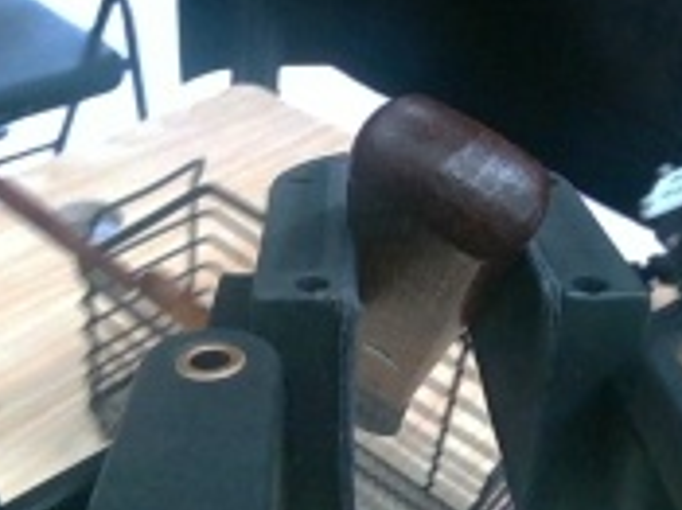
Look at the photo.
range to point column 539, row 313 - 0.080 m
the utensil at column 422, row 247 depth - 0.088 m
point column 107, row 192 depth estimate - 0.620 m
